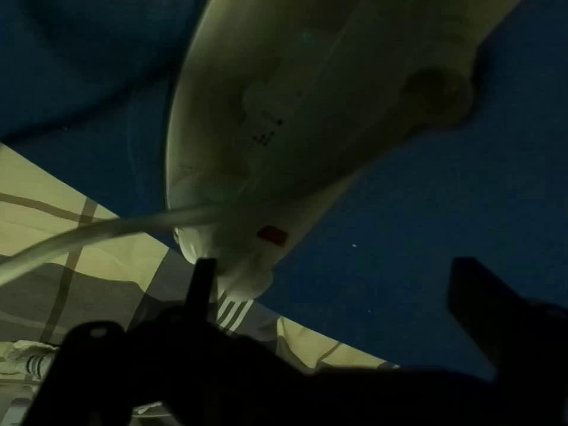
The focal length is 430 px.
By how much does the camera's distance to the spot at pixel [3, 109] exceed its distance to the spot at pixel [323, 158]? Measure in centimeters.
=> Approximately 10.6 centimeters
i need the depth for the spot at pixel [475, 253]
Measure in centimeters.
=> Approximately 35.2 centimeters
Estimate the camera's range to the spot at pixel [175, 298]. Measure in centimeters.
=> Approximately 40.8 centimeters
